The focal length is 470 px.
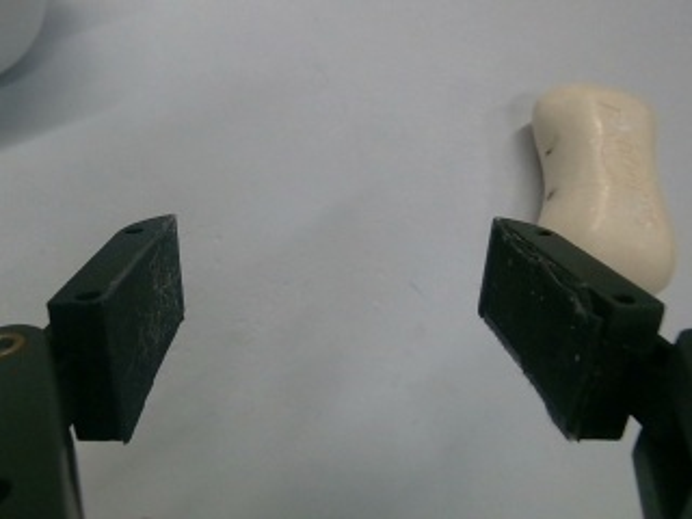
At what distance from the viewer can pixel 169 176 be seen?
6.87 inches

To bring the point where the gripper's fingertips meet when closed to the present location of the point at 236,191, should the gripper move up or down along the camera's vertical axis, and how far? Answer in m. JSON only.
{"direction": "up", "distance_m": 0.022}

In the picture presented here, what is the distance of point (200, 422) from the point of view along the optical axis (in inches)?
5.65

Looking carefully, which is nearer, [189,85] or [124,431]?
[124,431]

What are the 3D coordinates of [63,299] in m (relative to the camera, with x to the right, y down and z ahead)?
(-0.043, 0.006, 0.068)

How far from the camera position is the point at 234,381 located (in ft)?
0.496

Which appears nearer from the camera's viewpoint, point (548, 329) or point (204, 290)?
point (548, 329)

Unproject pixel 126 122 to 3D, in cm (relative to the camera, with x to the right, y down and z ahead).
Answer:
(-8.8, -5.5, 17.9)

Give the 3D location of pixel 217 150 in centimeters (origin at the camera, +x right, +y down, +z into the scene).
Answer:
(-5.2, -4.4, 18.4)

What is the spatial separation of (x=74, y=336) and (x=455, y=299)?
141 millimetres

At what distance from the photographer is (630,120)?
199 millimetres

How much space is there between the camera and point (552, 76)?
0.808ft

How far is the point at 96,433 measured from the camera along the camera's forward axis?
0.241 feet

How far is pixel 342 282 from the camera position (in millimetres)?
175

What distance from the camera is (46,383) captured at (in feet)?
0.195

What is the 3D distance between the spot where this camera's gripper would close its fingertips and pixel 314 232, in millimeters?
73

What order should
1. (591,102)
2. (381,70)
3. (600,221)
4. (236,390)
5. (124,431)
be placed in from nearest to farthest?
(124,431) → (236,390) → (600,221) → (591,102) → (381,70)

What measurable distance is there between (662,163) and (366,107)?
0.148 metres

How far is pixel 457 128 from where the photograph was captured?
218mm

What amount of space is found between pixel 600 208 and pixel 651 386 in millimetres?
118

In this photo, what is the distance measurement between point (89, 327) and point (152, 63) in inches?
6.39

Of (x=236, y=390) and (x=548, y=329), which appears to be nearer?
(x=548, y=329)

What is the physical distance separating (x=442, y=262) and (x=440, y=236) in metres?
0.011

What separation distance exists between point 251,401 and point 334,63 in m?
0.154

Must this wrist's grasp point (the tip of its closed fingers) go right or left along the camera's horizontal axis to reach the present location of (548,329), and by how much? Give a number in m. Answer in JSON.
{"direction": "right", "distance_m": 0.041}

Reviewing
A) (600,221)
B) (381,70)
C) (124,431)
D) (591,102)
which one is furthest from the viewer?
(381,70)

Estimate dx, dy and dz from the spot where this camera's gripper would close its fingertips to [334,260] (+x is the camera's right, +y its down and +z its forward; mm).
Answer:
(0, 5, 70)
